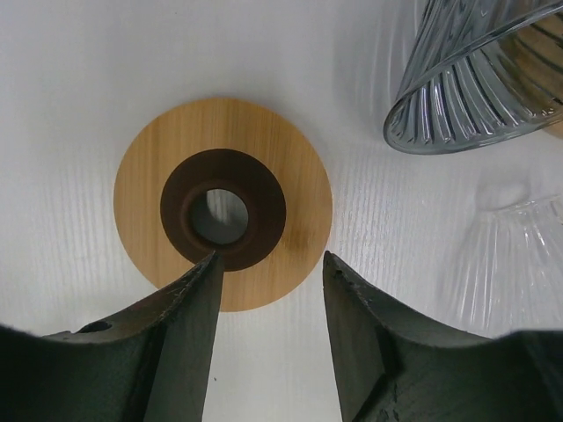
- What's the depth to the surface at (545, 108)?
- About 0.178 m.
- camera to the surface at (396, 22) distance pls
- About 0.178 m.
- More than 0.1 m between the camera and the surface at (157, 61)?
- Yes.
- From this vantage point, how far off is the surface at (103, 18)?
- About 0.176 m.
- What's the range from the camera to the surface at (60, 212)?
- About 0.198 m.
- Which sits closer to the camera, the surface at (68, 345) or the surface at (471, 134), in this frame?
- The surface at (68, 345).
